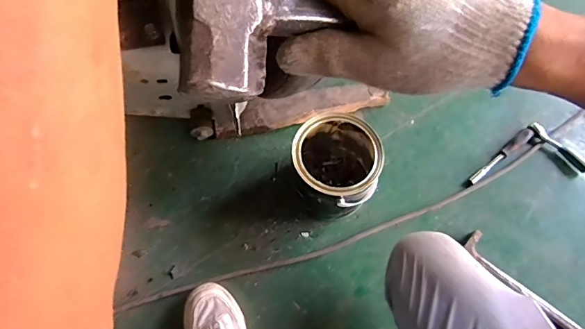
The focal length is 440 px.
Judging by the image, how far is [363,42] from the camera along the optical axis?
0.255 meters

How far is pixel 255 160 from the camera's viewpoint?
0.947 m

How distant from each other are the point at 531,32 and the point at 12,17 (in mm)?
240

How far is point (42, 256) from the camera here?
9.7 centimetres

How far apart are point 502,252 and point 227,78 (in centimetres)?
81.5

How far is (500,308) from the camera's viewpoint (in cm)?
59.0

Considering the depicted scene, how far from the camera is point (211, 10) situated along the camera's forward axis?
0.225 m

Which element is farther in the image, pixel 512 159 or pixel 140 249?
pixel 512 159

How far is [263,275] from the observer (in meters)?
0.840

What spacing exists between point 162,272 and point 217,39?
2.315 ft

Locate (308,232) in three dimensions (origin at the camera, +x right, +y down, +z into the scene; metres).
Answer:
(0.031, 0.137, 0.887)

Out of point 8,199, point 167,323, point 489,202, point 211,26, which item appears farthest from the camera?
point 489,202

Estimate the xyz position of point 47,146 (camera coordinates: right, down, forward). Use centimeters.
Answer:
(-5.4, -0.4, 9.8)

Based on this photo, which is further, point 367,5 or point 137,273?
point 137,273

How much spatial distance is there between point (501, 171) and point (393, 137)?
0.790 ft

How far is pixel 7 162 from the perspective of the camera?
9.1 centimetres

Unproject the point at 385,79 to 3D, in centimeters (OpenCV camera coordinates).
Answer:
(5.4, -4.9, 25.6)

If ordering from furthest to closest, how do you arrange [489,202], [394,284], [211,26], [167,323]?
[489,202] > [167,323] > [394,284] > [211,26]

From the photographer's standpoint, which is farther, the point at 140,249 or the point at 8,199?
the point at 140,249

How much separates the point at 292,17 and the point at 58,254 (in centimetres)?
19.2

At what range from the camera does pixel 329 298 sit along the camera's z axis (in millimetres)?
831

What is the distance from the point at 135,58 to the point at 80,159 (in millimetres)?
296

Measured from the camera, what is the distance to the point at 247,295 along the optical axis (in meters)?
0.834
